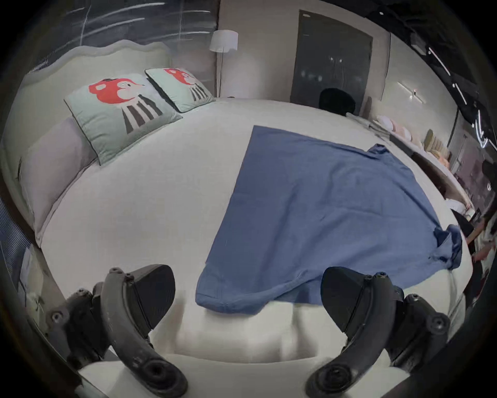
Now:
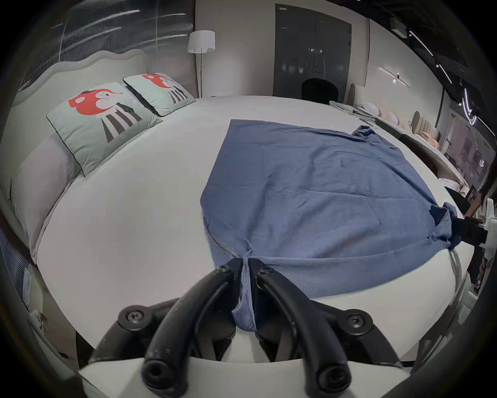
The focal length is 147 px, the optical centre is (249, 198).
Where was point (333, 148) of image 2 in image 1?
[350, 164]
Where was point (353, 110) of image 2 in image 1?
[369, 125]
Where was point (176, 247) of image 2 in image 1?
[203, 249]
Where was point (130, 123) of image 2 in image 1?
[151, 117]
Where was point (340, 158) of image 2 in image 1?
[355, 176]
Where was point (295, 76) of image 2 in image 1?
[313, 84]
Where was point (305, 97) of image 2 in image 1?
[322, 106]
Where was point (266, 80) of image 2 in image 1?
[284, 85]
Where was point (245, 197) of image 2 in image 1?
[270, 208]
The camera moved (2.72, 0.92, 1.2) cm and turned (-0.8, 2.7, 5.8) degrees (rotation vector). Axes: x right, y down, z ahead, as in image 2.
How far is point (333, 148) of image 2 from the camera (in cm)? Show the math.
Match in image 1: (350, 164)
Lens distortion: too large to triangulate
Depth by eye ≈ 31.6 cm
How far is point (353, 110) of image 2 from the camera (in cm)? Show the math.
Match in image 1: (369, 125)
Lens distortion: too large to triangulate
Depth by eye ≈ 76.5 cm
